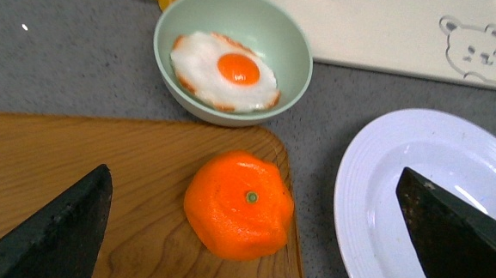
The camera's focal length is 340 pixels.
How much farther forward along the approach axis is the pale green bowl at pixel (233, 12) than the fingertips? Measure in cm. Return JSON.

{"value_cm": 24.8}

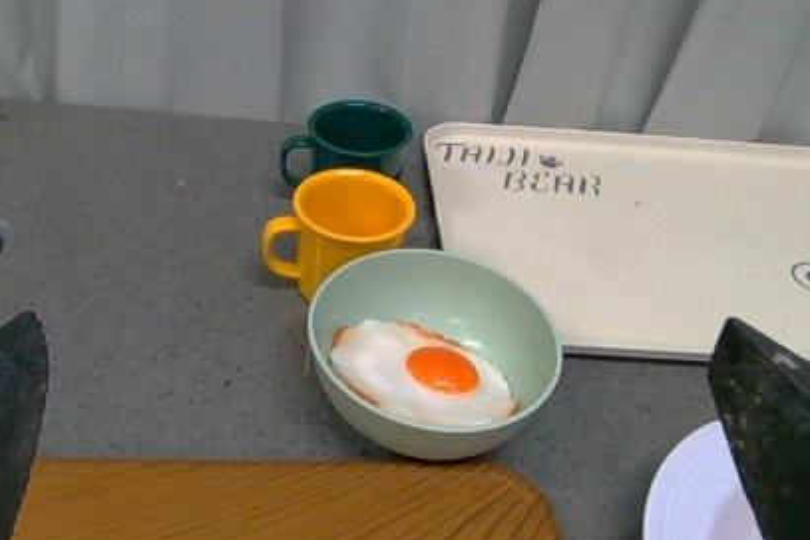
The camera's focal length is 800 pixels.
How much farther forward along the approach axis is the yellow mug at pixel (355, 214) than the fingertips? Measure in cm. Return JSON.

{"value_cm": 36.8}

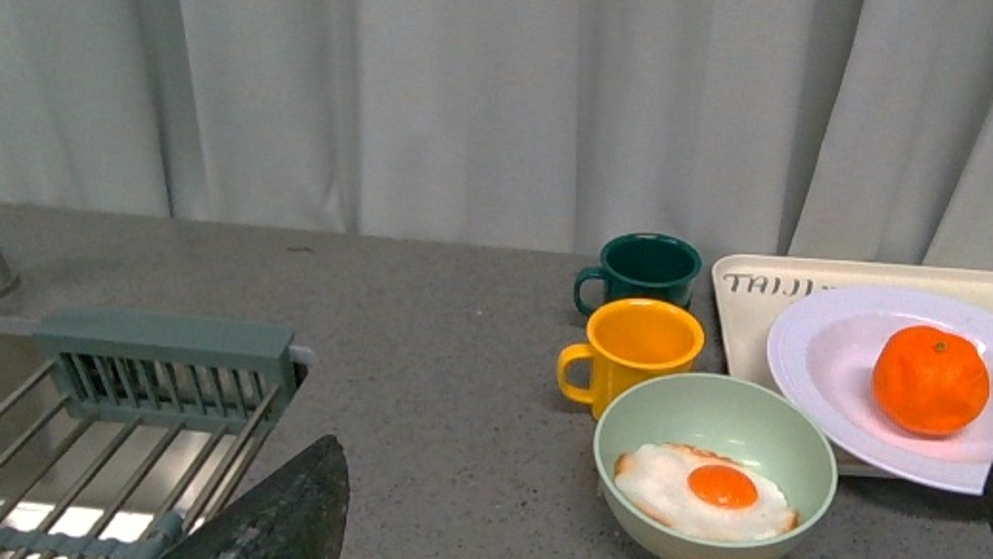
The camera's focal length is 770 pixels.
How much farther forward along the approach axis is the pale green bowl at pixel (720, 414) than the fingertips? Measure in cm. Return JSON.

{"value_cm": 30.4}

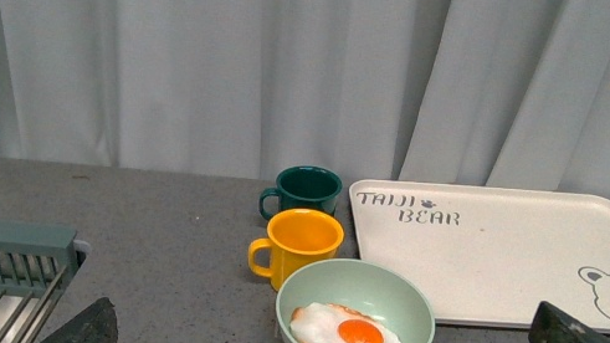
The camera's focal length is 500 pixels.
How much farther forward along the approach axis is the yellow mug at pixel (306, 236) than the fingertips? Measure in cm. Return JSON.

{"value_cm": 36.7}

